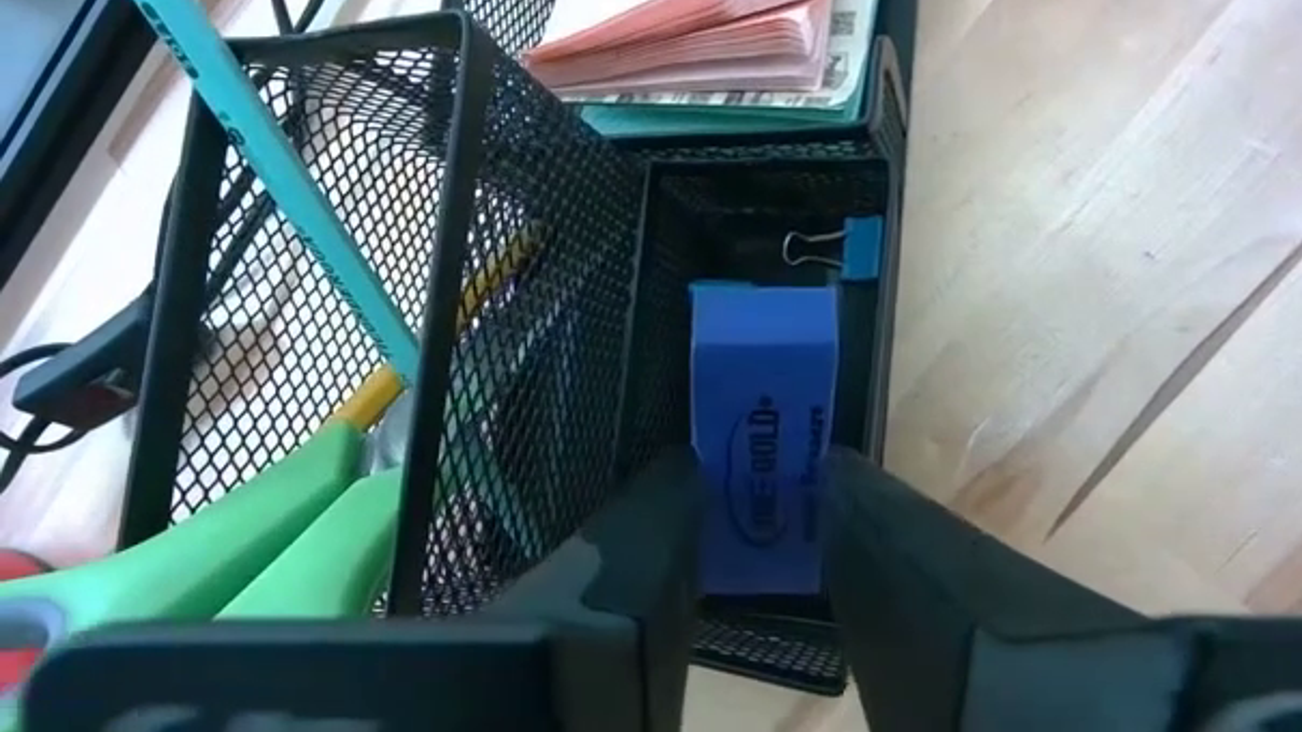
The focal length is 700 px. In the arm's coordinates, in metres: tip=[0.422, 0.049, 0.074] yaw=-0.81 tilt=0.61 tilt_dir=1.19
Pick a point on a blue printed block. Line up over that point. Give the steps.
Blue printed block: at (765, 392)
Spot straight below the gripper: (759, 474)
Error right in the picture ≈ 0.005 m
Error up in the picture ≈ 0.011 m
Picture right, in the arm's axes = (cos(yaw), sin(yaw)) = (cos(-0.81), sin(-0.81)) = (0.689, -0.724)
Picture up, in the arm's axes = (-sin(yaw), cos(yaw)) = (0.724, 0.689)
Move = error right · picture right + error up · picture up = 0.005 · (0.689, -0.724) + 0.011 · (0.724, 0.689) = (0.011, 0.004) m
Goal = tip + move = (0.422, 0.049) + (0.011, 0.004) = (0.433, 0.053) m
Distance to move = √(0.011² + 0.004²) = 0.012 m
Lined up before the move (within 0.02 m)? 0.012 < 0.02, so yes
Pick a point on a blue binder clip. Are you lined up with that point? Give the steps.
Blue binder clip: at (859, 244)
Spot straight below the gripper: (759, 474)
Error right in the picture ≈ 0.015 m
Error up in the picture ≈ 0.055 m
Picture right, in the arm's axes = (cos(yaw), sin(yaw)) = (cos(-0.81), sin(-0.81)) = (0.689, -0.724)
Picture up, in the arm's axes = (-sin(yaw), cos(yaw)) = (0.724, 0.689)
Move = error right · picture right + error up · picture up = 0.015 · (0.689, -0.724) + 0.055 · (0.724, 0.689) = (0.050, 0.027) m
Goal = tip + move = (0.422, 0.049) + (0.050, 0.027) = (0.472, 0.076) m
Distance to move = √(0.050² + 0.027²) = 0.057 m
Lined up (within 0.02 m)? 0.057 ≥ 0.02, so no
